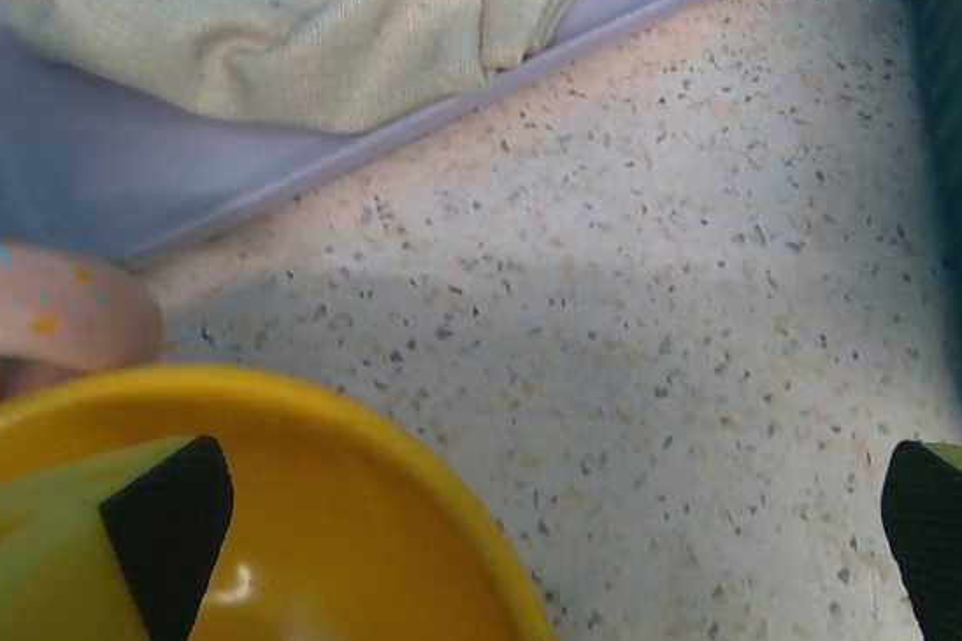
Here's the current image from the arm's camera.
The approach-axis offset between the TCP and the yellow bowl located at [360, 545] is 0.023 m.
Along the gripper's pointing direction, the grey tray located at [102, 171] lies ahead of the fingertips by 0.095 m.
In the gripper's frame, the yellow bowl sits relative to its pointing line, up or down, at 0.044 m down.
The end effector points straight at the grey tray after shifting 0.119 m to the left and 0.006 m up.
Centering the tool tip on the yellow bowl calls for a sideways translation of 0.038 m to the left.
